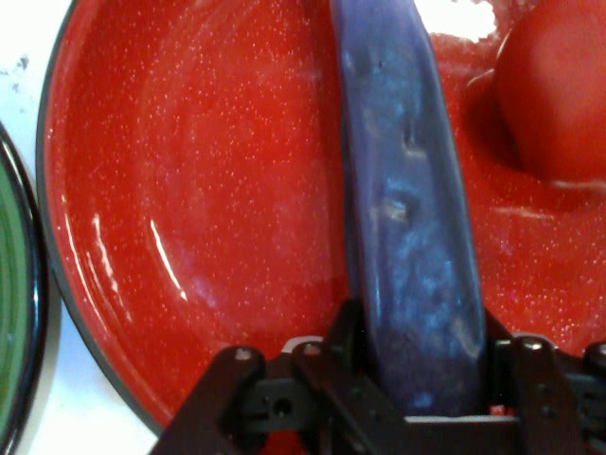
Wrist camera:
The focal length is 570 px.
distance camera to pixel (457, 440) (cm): 10
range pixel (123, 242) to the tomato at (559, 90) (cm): 15
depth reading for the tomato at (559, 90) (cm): 17
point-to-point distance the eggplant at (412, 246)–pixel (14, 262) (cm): 12
